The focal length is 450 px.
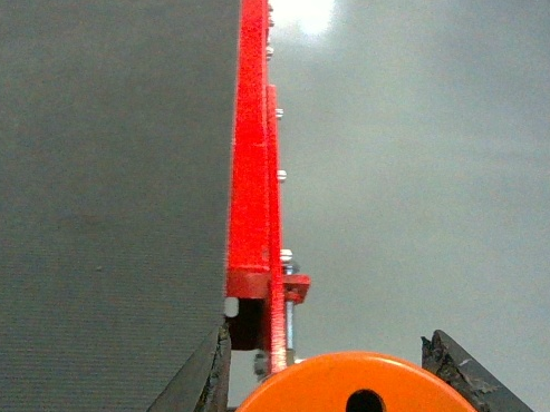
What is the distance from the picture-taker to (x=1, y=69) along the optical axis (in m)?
0.424

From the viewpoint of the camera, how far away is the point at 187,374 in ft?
0.255

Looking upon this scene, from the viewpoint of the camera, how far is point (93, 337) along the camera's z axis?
0.264 metres

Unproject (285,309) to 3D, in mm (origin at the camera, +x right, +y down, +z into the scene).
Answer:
(7, 73, 310)

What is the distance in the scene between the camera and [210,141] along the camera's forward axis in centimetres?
39.0

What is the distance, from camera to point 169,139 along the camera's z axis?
15.26 inches

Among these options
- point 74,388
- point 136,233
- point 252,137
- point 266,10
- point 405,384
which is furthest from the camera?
point 266,10

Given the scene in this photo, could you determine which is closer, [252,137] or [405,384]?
[405,384]

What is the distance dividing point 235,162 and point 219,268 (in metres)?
0.111

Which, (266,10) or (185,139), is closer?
(185,139)

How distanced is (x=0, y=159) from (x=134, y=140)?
0.331 feet

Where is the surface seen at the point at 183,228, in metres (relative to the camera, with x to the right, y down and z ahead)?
(-0.066, 0.017, 0.323)

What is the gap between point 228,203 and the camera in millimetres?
343

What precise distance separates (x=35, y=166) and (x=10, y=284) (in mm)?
107

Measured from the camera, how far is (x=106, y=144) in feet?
1.227

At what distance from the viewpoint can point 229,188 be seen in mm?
354

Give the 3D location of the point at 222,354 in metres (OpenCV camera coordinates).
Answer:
(-0.009, 0.026, 0.078)

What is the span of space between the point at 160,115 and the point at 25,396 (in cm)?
25.3

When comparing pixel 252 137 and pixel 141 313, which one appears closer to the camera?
pixel 141 313

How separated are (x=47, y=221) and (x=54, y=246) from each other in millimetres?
24

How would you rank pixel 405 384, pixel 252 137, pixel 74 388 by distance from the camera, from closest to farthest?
pixel 405 384
pixel 74 388
pixel 252 137

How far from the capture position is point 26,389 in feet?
0.797

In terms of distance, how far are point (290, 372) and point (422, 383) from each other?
2.0 cm
